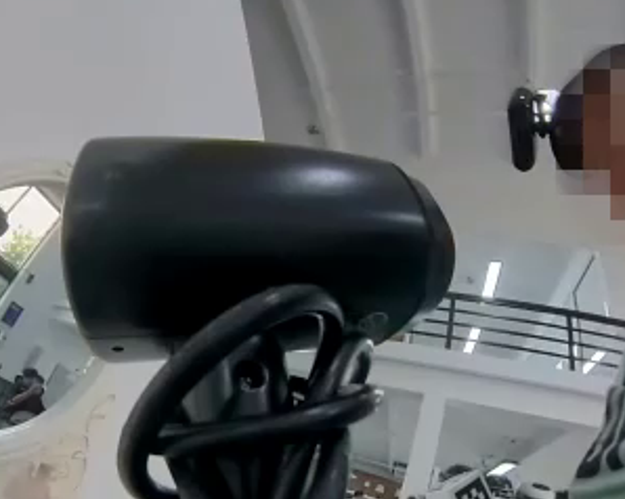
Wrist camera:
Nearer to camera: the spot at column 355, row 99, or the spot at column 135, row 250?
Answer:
The spot at column 135, row 250 is closest.
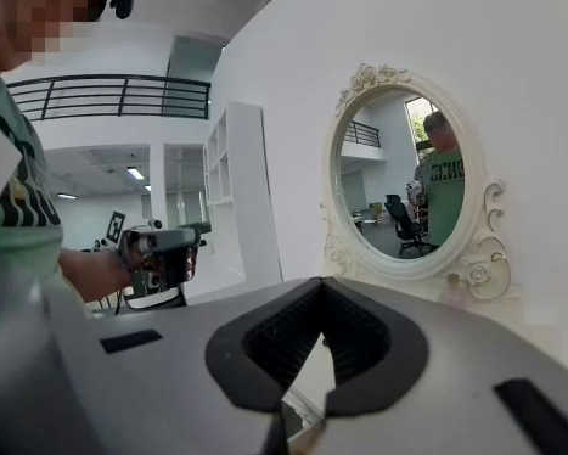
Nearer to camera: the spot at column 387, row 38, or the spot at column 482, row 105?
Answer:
The spot at column 482, row 105 is closest.
